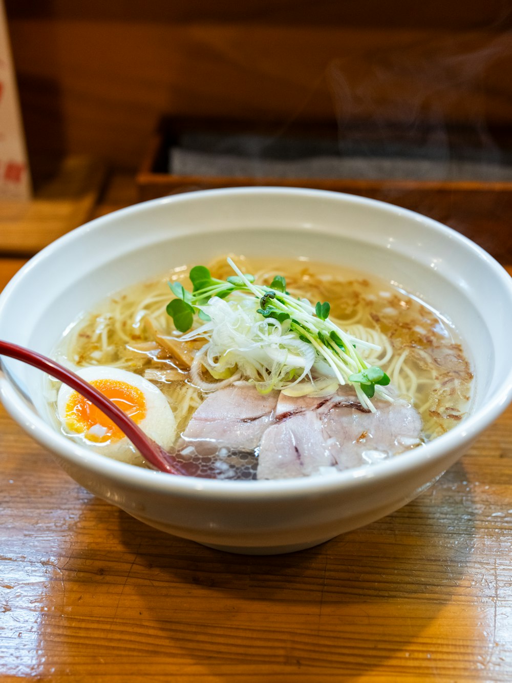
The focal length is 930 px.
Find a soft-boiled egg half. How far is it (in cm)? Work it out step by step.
Pixel: (125, 399)
Edges: (57, 404), (174, 418)
Span in the image = sqrt((174 - 57)^2 + (418 - 404)^2) = 118 px
Real span ≈ 4.4 cm
Depth = focal length * real span / span in the image = 930 * 4.4 / 118 = 34.7 cm
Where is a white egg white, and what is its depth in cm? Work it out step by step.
Pixel: (149, 424)
Edges: (58, 394), (175, 428)
Span in the image = sqrt((175 - 58)^2 + (428 - 394)^2) = 122 px
Real span ≈ 4.6 cm
Depth = focal length * real span / span in the image = 930 * 4.6 / 122 = 35.1 cm
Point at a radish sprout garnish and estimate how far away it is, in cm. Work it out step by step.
Pixel: (271, 338)
Edges: (171, 289), (392, 399)
Span in the image = sqrt((392 - 171)^2 + (399 - 289)^2) = 247 px
Real span ≈ 9.5 cm
Depth = focal length * real span / span in the image = 930 * 9.5 / 247 = 35.8 cm
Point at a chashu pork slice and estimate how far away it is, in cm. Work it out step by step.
Pixel: (334, 434)
Edges: (260, 447), (420, 419)
Span in the image = sqrt((420 - 260)^2 + (447 - 419)^2) = 162 px
Real span ≈ 5.7 cm
Depth = focal length * real span / span in the image = 930 * 5.7 / 162 = 32.7 cm
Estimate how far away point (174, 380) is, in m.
0.375
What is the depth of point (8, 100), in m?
0.510
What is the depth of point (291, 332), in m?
0.359
